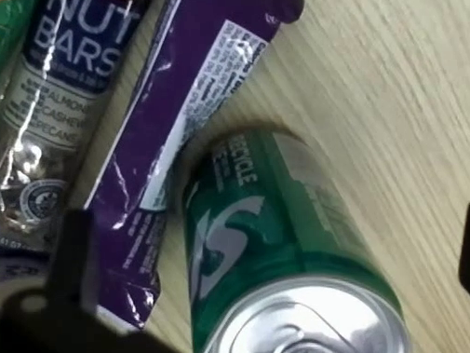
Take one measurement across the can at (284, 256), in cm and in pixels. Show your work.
Real size ≈ 5.1 cm
Edge pixels: (188, 264), (367, 250)
Apparent size = √((367 - 188)² + (264 - 250)²) = 180 px
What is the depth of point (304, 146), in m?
0.255
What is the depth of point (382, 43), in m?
0.244
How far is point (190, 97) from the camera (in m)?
0.229
